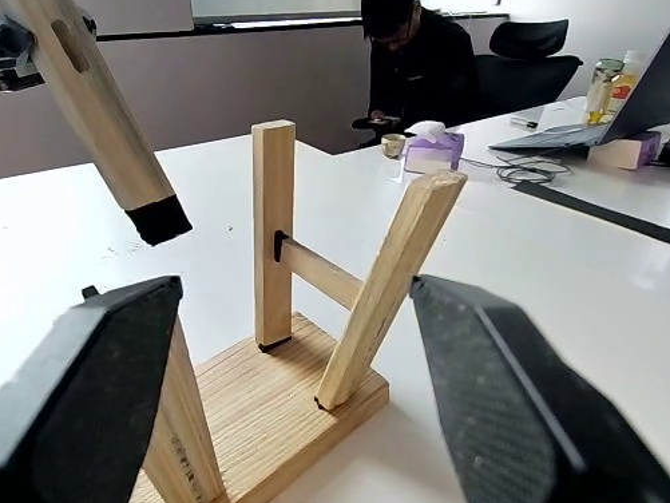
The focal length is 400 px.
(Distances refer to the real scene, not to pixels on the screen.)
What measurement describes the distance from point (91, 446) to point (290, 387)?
0.296 meters

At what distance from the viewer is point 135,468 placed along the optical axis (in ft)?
0.251

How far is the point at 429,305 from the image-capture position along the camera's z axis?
0.309 feet

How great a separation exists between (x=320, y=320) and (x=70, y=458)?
40.4cm

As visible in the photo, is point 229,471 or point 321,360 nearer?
point 229,471

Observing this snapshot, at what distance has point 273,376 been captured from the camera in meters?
0.356

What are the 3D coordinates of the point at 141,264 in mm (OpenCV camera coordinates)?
(-264, 17, 538)

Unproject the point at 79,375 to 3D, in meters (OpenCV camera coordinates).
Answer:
(-0.039, 0.019, 0.060)

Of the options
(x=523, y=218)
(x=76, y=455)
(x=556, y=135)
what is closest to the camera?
(x=76, y=455)

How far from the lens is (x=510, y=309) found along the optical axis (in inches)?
2.91

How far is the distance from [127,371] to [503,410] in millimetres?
65

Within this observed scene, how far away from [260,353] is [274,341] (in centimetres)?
1.8

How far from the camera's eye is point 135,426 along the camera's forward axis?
7.6 centimetres

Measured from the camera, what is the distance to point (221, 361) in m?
0.371

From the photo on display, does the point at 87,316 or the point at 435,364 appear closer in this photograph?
the point at 87,316

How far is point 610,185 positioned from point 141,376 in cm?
92.7

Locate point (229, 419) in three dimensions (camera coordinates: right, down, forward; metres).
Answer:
(-0.085, 0.134, 0.317)

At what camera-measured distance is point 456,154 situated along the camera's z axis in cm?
83.4

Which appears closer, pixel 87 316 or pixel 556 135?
pixel 87 316

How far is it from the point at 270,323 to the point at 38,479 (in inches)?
12.77

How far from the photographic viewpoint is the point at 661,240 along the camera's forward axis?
2.077 feet

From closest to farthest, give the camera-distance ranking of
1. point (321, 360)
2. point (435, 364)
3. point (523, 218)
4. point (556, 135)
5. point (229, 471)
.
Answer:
point (435, 364) → point (229, 471) → point (321, 360) → point (523, 218) → point (556, 135)

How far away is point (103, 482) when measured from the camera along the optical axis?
0.215ft
